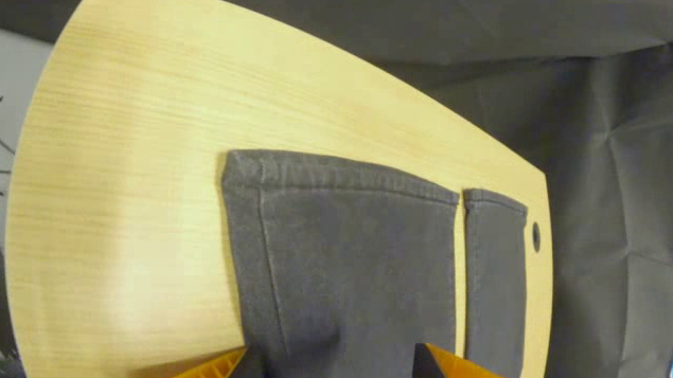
1. Quick one: depth of the spot at [65, 223]? Use a full sentence.
From where the picture was taken, the spot at [65, 223] is about 4.7 inches away.
2. What is the depth value of the spot at [108, 247]? Use a full sentence.
The camera is separated from the spot at [108, 247] by 5.2 inches.
3. How far from the camera would you say the spot at [94, 310] is? Use a full sentence.
The distance between the lens and the spot at [94, 310] is 4.6 inches.
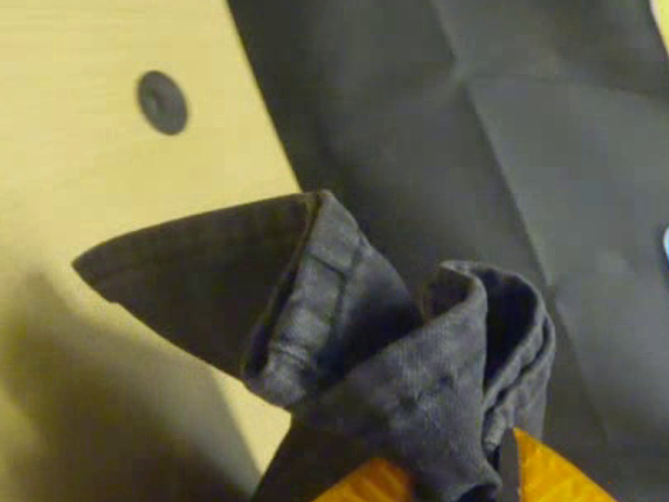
4. Quick one: depth of the spot at [539, 235]? Use a full sentence.
From where the picture was taken, the spot at [539, 235] is about 29.0 inches away.
5. What is the depth value of the spot at [654, 382]? Use a full sentence.
The camera is separated from the spot at [654, 382] by 28.2 inches.
6. How far from the camera would you say the spot at [298, 96] is? Use a full sentence.
The distance between the lens and the spot at [298, 96] is 32.5 inches.
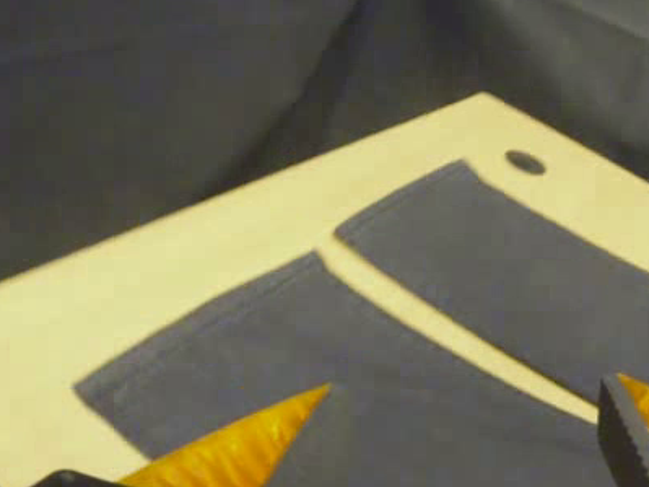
7. Quick one: depth of the spot at [627, 147]? Use a full sentence.
From where the picture was taken, the spot at [627, 147] is about 25.8 inches away.
8. What is the depth value of the spot at [630, 447]? Use a full sentence.
The camera is separated from the spot at [630, 447] by 3.7 inches.
9. How far from the camera would you say the spot at [220, 8] is? Use a full sentence.
The distance between the lens and the spot at [220, 8] is 33.7 inches.
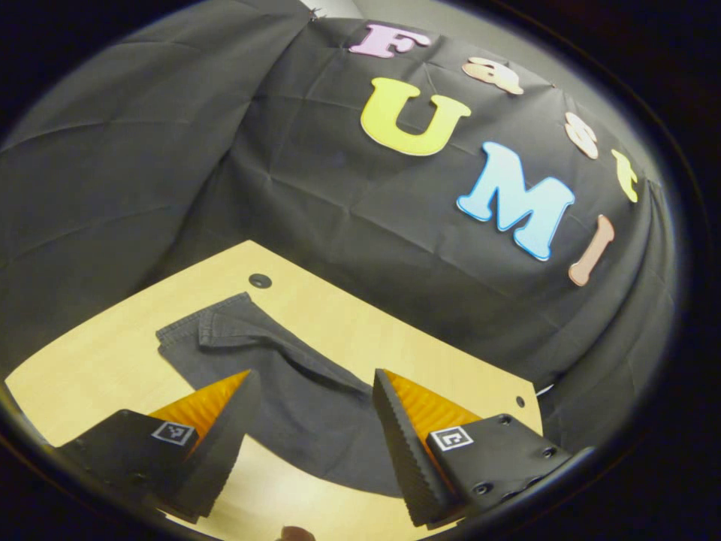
10. Quick one: depth of the spot at [181, 371]? Use a full sentence.
From where the picture was taken, the spot at [181, 371] is about 10.2 inches away.
11. What is the depth value of the spot at [158, 388]? Use a full sentence.
The camera is separated from the spot at [158, 388] by 8.2 inches.
12. How far from the camera would you say the spot at [206, 398] is? Use a full sentence.
The distance between the lens and the spot at [206, 398] is 3.4 inches.
